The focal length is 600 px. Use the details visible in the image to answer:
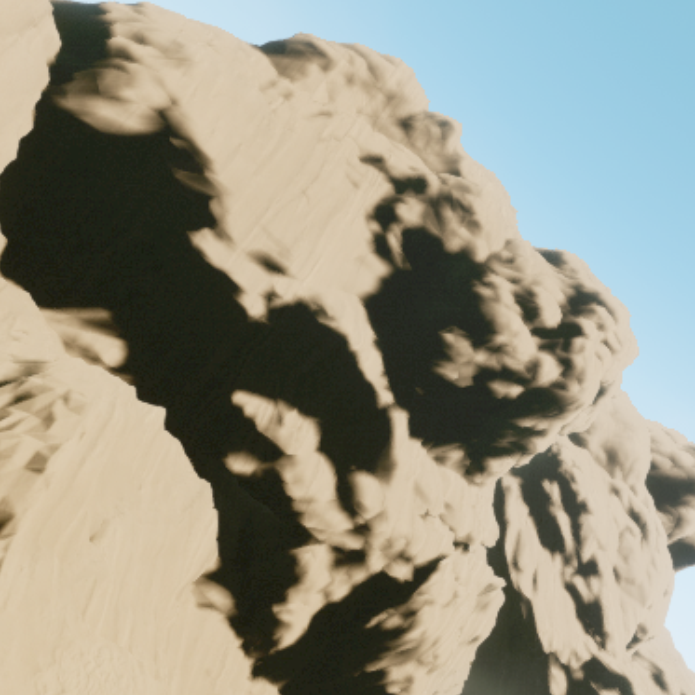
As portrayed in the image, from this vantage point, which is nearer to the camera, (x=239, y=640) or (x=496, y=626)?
(x=239, y=640)

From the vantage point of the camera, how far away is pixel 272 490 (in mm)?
32082

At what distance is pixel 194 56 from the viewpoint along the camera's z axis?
110ft

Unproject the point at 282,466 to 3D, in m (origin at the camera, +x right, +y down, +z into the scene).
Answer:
(-3.35, 6.56, 32.35)

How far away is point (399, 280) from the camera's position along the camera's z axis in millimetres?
40102

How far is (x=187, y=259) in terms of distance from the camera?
32.6 meters

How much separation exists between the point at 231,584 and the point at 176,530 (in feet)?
19.9

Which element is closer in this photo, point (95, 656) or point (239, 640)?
point (95, 656)

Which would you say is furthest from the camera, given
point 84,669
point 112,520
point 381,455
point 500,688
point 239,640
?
point 500,688

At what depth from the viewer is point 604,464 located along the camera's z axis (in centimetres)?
6351

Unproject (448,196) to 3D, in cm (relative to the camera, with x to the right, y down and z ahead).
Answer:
(722, -1027, 4200)

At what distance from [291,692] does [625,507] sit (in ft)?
138

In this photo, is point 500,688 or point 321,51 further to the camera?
point 500,688

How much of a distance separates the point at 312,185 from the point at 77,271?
44.9ft

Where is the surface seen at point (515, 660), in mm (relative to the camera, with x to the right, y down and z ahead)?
(14475, 26898, 47417)

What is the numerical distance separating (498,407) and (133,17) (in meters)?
29.6

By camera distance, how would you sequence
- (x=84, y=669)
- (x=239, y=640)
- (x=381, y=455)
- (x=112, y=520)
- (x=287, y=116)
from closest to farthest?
(x=84, y=669)
(x=112, y=520)
(x=239, y=640)
(x=381, y=455)
(x=287, y=116)

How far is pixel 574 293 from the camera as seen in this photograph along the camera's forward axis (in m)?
41.8

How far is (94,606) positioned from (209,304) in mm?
17980

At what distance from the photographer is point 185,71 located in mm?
32740

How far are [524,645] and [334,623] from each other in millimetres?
24154

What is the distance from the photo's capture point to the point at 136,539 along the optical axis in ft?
74.7

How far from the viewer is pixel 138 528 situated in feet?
77.0
